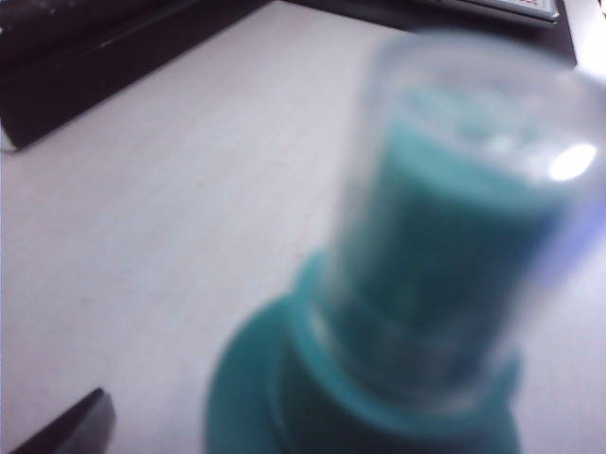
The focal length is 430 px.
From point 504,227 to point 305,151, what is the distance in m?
0.11

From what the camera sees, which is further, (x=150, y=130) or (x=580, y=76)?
(x=580, y=76)

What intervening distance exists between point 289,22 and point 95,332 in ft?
0.99

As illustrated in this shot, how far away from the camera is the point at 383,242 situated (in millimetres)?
198

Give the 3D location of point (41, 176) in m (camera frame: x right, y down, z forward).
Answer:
(-0.122, -0.023, 0.196)

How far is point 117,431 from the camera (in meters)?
0.12

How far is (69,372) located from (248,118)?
0.16 m

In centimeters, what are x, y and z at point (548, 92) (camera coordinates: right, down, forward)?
(16.8, -9.6, 30.6)

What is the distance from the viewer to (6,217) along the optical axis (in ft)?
0.58

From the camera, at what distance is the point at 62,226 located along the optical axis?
17.6 cm

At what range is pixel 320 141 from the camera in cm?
24.1

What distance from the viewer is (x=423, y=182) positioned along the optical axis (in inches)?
8.43

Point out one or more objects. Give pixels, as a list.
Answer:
- lid [473, 189]

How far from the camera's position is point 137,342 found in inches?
5.66

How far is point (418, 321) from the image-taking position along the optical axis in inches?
6.92

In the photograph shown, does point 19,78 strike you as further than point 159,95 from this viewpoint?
No

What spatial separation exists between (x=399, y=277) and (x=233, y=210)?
0.08 metres
